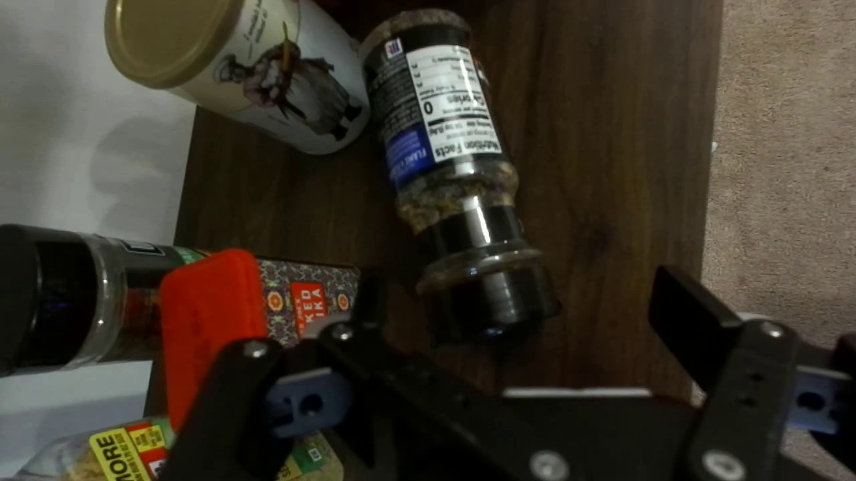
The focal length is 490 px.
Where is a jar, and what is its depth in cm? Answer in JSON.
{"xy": [483, 288], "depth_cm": 17.4}
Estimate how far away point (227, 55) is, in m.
0.18
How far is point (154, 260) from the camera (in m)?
0.21
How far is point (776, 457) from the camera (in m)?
0.07
